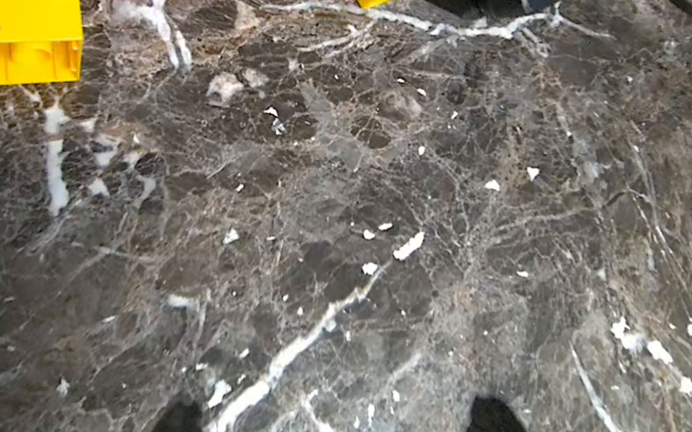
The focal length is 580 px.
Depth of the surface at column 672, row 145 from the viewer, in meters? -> 0.357 m.
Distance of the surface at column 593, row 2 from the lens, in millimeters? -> 363 mm.
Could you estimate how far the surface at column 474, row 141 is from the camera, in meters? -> 0.292 m.
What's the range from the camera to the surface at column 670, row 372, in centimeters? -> 30.9 cm.
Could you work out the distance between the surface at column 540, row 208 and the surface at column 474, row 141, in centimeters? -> 4.6 cm.
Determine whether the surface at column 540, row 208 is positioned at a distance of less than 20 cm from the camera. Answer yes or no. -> No.
